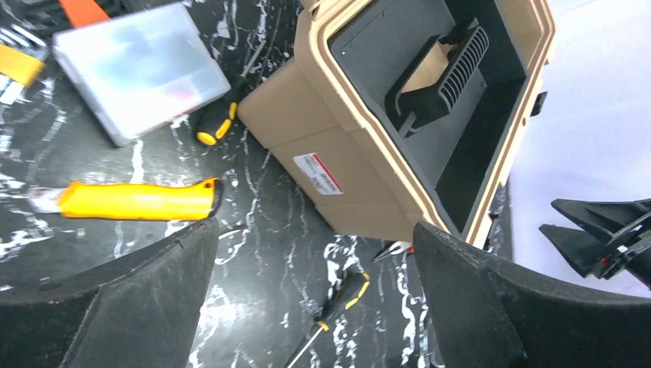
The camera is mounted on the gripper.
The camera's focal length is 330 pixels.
Hey, is the hand aimed at the toolbox at (348, 116) to within about 50 mm? -> yes
How far past the fingertips, in the pointing direction, is the yellow utility knife at (82, 201), in mm? Roughly is fine. -> approximately 71 mm
From the camera, how far is the toolbox at (348, 116), in mm? Roughly is fine. -> approximately 227 mm
how far left or right do the fingers have to go to be in line with the yellow utility knife at (82, 201)
[mm] Roughly is fine. -> 180 mm left
